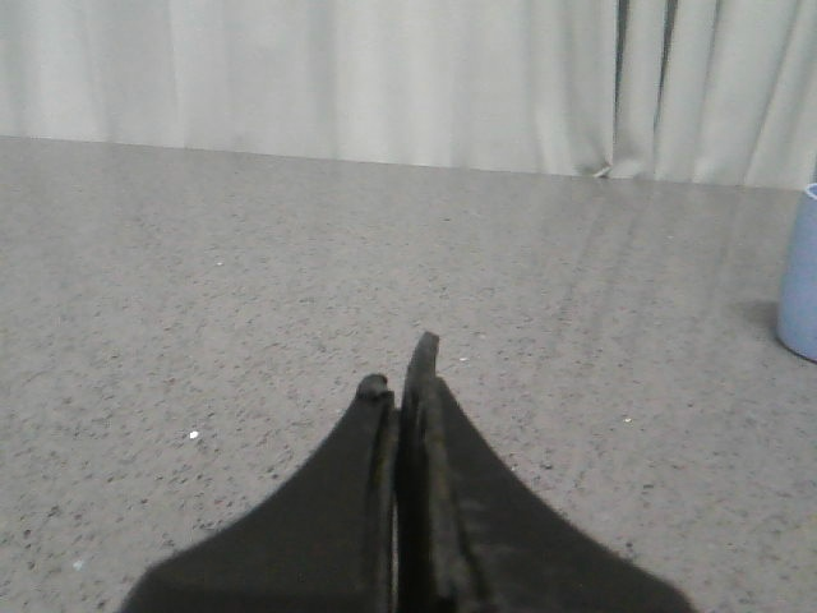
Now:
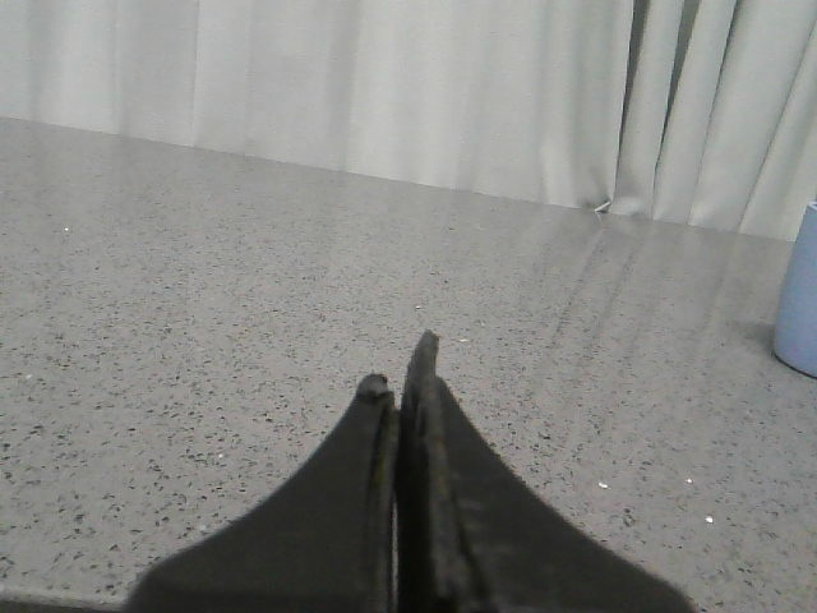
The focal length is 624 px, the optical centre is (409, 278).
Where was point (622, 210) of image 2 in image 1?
[623, 172]
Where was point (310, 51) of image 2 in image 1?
[289, 39]
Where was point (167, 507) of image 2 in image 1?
hidden
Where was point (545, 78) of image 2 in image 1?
[535, 45]
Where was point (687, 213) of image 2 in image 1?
[690, 171]
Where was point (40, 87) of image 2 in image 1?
[19, 101]
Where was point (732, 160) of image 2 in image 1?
[733, 112]
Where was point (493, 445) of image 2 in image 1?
hidden
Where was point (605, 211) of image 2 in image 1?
[606, 176]
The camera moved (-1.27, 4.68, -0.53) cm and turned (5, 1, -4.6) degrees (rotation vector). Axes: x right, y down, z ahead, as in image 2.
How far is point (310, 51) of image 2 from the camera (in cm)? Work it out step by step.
In image 1: (289, 39)
Lens distortion: small
With the camera's turn undone = (289, 39) rotated by (-5, -1, 4.6) degrees = (298, 90)
Disparity in y = 90 - 51 = 39 px
Pixels from centre = 90 - 278 = -188 px
Depth = (focal length * move down - pixels from centre * move ahead) / disparity = (624 * 4.68 - (-188) * (-0.53)) / 39 = (2920.32 - 99.64) / 39 = 2820.68 / 39 = 72.3 cm
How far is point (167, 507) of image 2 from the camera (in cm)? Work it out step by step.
In image 1: hidden, so can't triangulate
Estimated depth: about 21.8 cm
